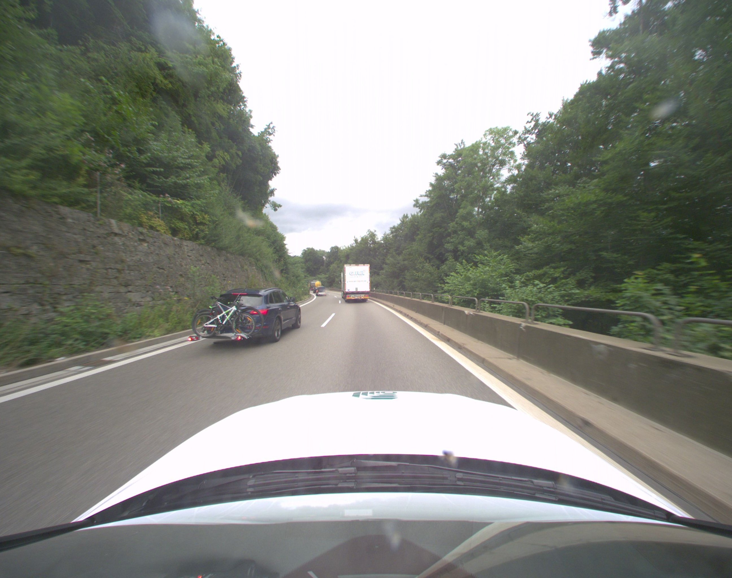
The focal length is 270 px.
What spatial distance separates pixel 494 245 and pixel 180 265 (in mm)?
26470

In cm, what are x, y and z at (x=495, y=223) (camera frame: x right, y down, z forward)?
(1408, -712, 3108)

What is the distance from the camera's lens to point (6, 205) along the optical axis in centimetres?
623

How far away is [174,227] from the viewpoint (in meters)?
12.4

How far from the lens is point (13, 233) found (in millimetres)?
6152

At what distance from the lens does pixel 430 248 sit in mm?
44199

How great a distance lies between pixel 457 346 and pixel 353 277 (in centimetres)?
2076

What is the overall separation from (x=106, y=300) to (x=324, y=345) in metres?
6.41

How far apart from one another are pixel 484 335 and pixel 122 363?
8382mm

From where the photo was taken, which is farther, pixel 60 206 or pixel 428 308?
pixel 428 308

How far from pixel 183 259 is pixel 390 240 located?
69.9m

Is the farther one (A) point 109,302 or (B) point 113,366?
(A) point 109,302

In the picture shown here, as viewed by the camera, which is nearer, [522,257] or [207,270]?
[207,270]

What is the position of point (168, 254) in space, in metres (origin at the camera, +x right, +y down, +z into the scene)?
(-8.21, -1.30, 11.07)

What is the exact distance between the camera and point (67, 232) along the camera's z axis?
739 centimetres

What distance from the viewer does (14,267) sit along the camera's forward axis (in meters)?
6.03

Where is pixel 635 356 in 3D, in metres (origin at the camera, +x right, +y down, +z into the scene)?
(2.95, 0.76, 3.06)

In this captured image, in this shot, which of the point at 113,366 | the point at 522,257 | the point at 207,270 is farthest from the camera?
the point at 522,257

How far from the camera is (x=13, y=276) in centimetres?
594

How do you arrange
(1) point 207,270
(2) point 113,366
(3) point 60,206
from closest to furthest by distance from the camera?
(2) point 113,366, (3) point 60,206, (1) point 207,270

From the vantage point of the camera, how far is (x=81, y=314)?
6693 millimetres

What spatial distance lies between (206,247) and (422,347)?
1277 cm

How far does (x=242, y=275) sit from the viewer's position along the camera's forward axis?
17.9 meters
